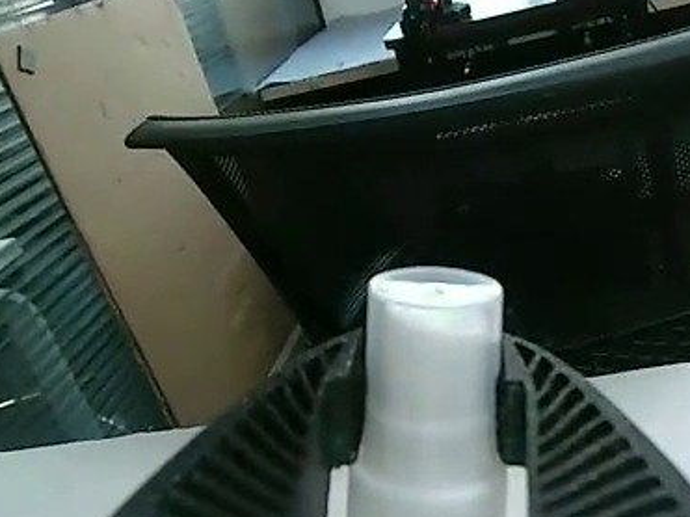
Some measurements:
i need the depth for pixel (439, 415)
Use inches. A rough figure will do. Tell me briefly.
From the lens, pixel (439, 415) is about 5 inches away.

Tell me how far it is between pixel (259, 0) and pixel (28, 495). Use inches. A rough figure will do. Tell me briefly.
The distance of pixel (259, 0) from pixel (28, 495) is about 61 inches.

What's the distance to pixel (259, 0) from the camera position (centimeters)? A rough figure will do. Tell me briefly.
Looking through the camera, pixel (259, 0) is about 196 centimeters away.

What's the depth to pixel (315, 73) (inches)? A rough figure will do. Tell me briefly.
In camera coordinates, pixel (315, 73) has a depth of 72 inches.

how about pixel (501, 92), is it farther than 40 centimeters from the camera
Yes

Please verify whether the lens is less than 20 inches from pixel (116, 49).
No

